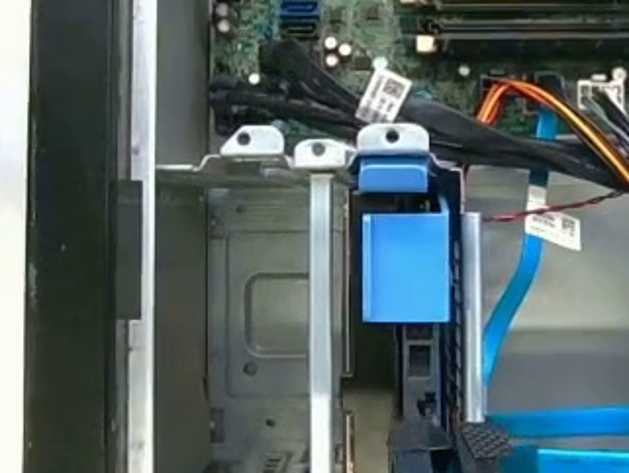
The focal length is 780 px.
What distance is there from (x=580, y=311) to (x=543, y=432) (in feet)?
0.42

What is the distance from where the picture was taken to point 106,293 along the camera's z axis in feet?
0.59

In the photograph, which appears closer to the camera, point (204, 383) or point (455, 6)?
point (455, 6)

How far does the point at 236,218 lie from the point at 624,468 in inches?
8.53

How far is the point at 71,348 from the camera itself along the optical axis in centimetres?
18.1

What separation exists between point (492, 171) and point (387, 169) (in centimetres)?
14.9

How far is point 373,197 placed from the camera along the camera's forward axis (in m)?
0.19

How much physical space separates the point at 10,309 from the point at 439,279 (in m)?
0.24

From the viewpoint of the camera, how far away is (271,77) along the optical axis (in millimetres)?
318

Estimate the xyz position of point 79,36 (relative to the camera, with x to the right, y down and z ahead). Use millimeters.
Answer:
(-53, -46, 178)

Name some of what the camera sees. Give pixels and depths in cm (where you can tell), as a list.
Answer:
- disk [402,256]: 19.0 cm
- cage wall [263,307]: 35.3 cm
- blue flat cable [584,432]

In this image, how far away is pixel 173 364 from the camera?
0.956 feet

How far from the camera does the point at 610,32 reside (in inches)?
12.11

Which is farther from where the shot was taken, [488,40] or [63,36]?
[488,40]

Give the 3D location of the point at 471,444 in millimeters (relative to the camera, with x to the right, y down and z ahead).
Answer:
(31, 41, 154)

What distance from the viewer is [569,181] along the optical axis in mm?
289

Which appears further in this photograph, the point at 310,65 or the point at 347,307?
the point at 310,65

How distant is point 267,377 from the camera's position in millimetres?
353
